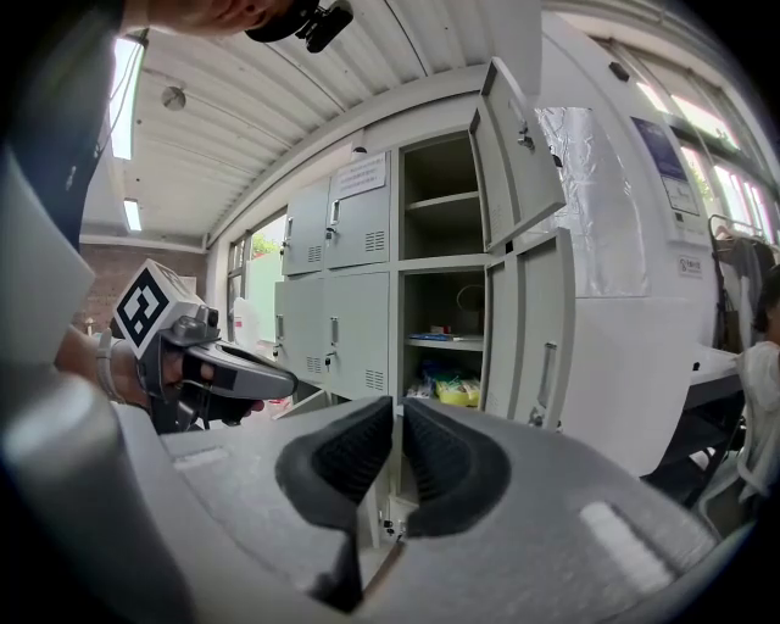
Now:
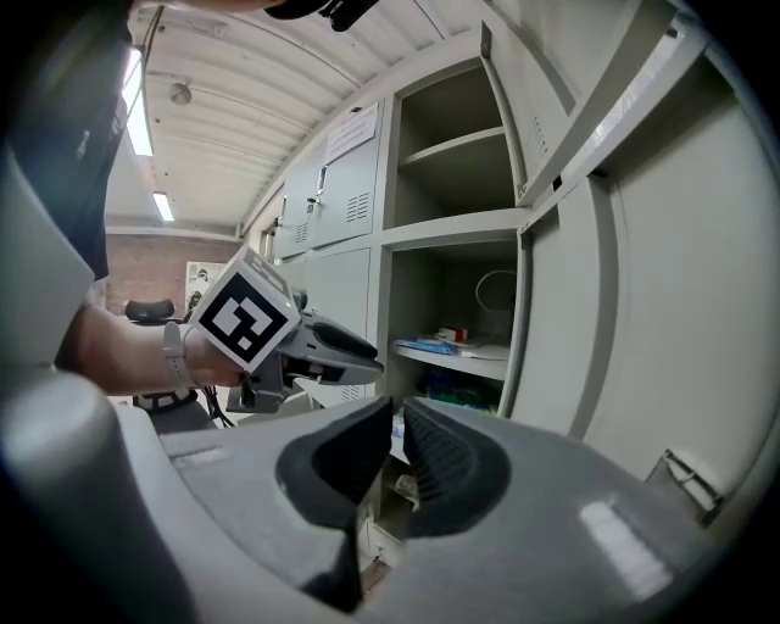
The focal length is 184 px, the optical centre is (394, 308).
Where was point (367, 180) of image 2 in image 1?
[382, 220]
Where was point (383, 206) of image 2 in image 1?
[397, 242]
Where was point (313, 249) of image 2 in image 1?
[330, 269]
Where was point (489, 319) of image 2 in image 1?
[466, 317]
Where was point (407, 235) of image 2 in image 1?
[415, 265]
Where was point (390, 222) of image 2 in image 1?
[402, 254]
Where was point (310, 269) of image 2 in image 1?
[327, 286]
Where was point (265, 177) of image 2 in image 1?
[239, 188]
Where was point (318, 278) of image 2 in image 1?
[338, 293]
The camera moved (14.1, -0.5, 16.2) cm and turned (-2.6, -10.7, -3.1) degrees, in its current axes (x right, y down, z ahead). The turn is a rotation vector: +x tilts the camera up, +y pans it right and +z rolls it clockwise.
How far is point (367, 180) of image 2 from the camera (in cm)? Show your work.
Same point in image 1: (382, 220)
Lens distortion: too large to triangulate
Depth ≈ 37.7 cm
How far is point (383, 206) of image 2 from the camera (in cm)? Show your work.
Same point in image 1: (397, 242)
Lens distortion: too large to triangulate
Depth ≈ 35.1 cm
